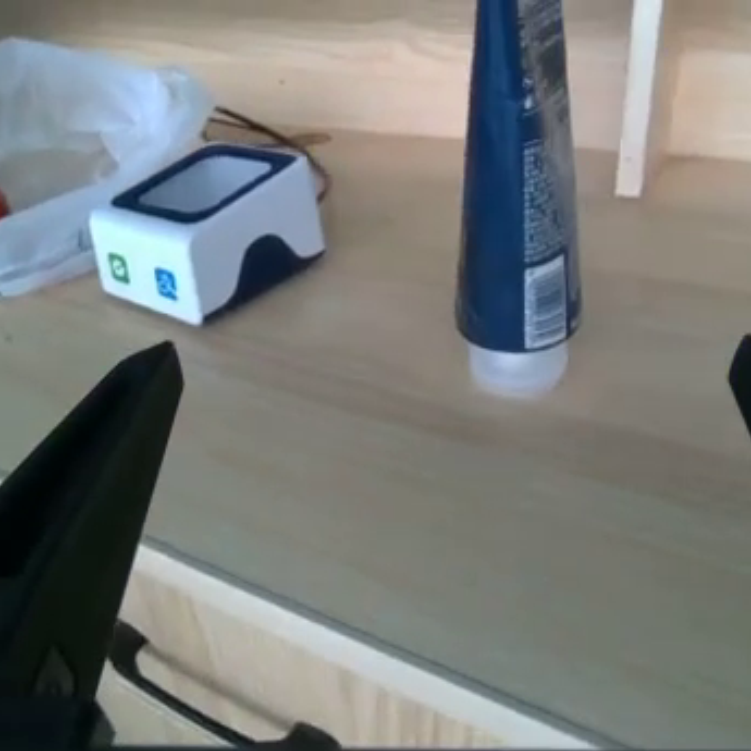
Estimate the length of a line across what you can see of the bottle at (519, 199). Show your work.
Actual size ≈ 4.3 cm
Edge pixels: (464, 199), (575, 199)
Apparent size = 575 - 464 = 111 px
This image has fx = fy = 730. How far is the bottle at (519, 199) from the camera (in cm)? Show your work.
Distance = focal length × actual size / apparent size = 730 × 4.3 / 111 = 28.3 cm
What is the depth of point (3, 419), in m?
0.367
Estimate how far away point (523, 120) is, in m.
0.251
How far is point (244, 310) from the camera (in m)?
0.434
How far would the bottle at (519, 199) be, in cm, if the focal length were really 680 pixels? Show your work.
Distance = focal length × actual size / apparent size = 680 × 4.3 / 111 = 26.3 cm
